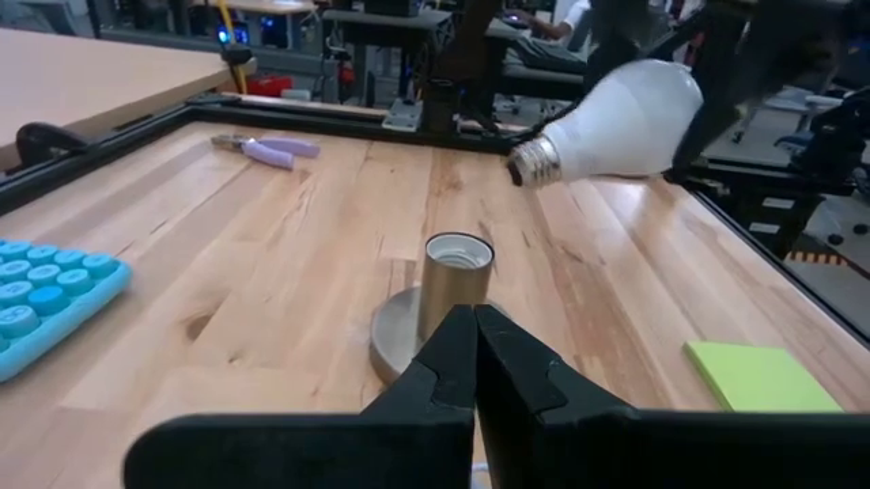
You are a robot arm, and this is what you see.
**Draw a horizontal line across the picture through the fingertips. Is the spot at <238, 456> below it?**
Yes.

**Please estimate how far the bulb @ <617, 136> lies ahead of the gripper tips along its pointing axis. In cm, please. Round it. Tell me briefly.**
I'd say 13 cm.

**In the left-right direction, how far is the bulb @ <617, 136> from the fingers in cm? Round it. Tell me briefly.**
Should be 8 cm right.

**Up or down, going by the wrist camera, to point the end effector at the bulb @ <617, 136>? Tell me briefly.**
Needs to go up.

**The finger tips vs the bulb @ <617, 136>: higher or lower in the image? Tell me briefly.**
The finger tips are lower in the image.

